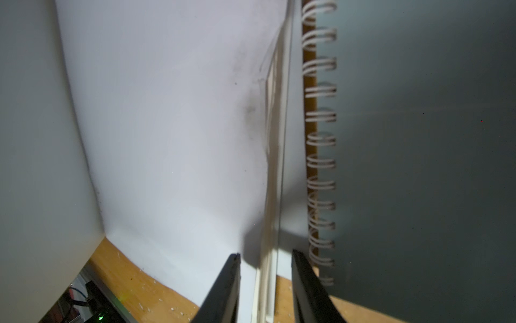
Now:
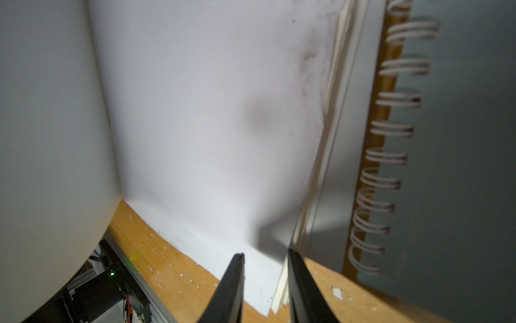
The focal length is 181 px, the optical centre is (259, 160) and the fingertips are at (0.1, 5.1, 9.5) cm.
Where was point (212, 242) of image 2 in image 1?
[195, 271]
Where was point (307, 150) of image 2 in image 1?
[259, 184]
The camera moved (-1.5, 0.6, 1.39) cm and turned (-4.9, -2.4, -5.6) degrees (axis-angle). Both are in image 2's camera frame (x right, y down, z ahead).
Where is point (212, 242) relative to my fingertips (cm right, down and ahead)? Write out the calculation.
Match in image 1: (195, 271)
Lens distortion: small
Corrected for the turn = (195, 271) rotated by (4.9, 2.4, 5.6) degrees = (197, 243)
Shift in x = 197 - 212 = -15 px
Pixels from centre = 197 - 259 = -62 px
Depth = (focal length * move right - pixels from centre * move ahead) / shift = (181 * (-1.5) - (-62) * 1.39) / (-15) = (-271.5 - (-86.18)) / (-15) = -185.32 / (-15) = 12.4 cm
Right of the camera: about -3.3 cm
Down from the camera: about 5.3 cm
From the fingertips = (right, down, depth) - fingertips = (-3.3, 5.3, 12.4) - (0.1, 5.1, 9.5) = (-3.4, 0.2, 2.9) cm
Between the fingers? no
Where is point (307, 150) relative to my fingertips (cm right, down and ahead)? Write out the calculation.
Match in image 1: (259, 184)
Lens distortion: small
Corrected for the turn = (259, 184) rotated by (4.9, 2.4, 5.6) degrees = (265, 169)
Shift in x = 265 - 307 = -42 px
Pixels from centre = 265 - 259 = 6 px
Depth = (focal length * move right - pixels from centre * move ahead) / shift = (181 * (-1.5) - 6 * 1.39) / (-42) = (-271.5 - 8.34) / (-42) = -279.84 / (-42) = 6.7 cm
Right of the camera = (x - centre x) * depth / focal length = (307 - 259) * 6.7 / 181 = 1.8 cm
Down from the camera = (y - centre y) * depth / focal length = (150 - 160) * 6.7 / 181 = -0.4 cm
From the fingertips = (right, down, depth) - fingertips = (1.8, -0.4, 6.7) - (0.1, 5.1, 9.5) = (1.7, -5.5, -2.8) cm
Between the fingers? no
